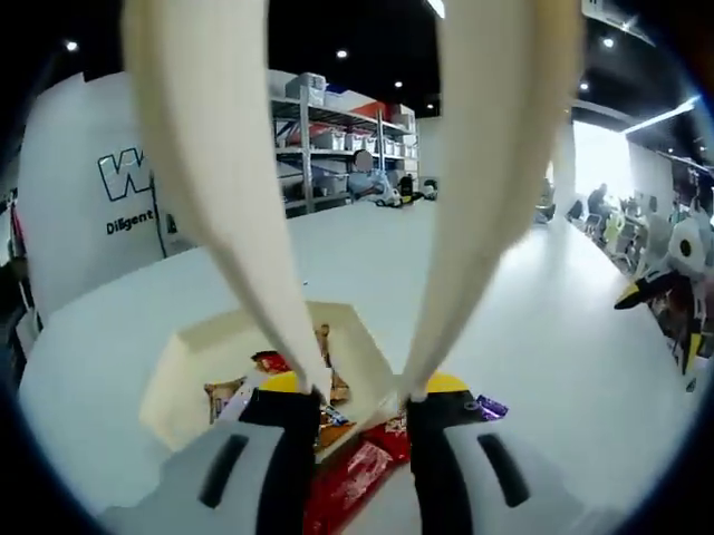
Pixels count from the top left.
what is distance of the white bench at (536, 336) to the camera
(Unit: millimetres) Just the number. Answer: 202
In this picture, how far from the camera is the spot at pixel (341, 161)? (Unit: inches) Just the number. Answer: 118.8
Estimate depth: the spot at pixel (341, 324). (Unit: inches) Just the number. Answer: 8.5
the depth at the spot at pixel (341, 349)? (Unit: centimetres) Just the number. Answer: 19.9
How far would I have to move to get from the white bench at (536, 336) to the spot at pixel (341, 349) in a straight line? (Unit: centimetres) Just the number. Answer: 21.2
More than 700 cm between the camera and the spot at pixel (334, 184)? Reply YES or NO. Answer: NO
